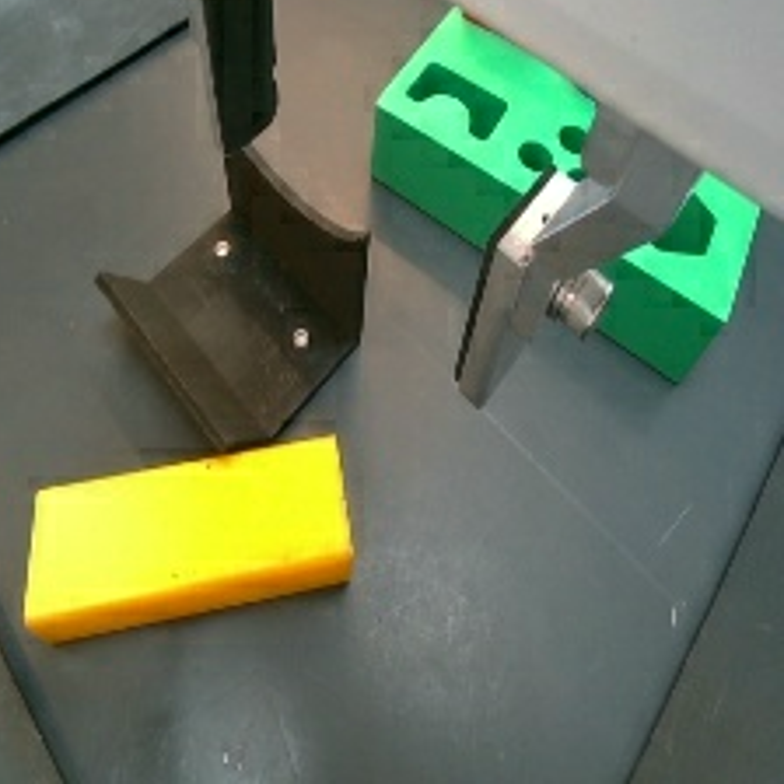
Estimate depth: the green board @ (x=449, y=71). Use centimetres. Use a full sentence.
The green board @ (x=449, y=71) has a depth from the camera of 38.8 centimetres.
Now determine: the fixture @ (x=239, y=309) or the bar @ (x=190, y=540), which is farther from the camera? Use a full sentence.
Between the fixture @ (x=239, y=309) and the bar @ (x=190, y=540), the one lying at greater depth is the fixture.
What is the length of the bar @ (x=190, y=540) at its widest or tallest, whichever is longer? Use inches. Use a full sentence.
A ruler laid along the bar @ (x=190, y=540) would read about 5.9 inches.
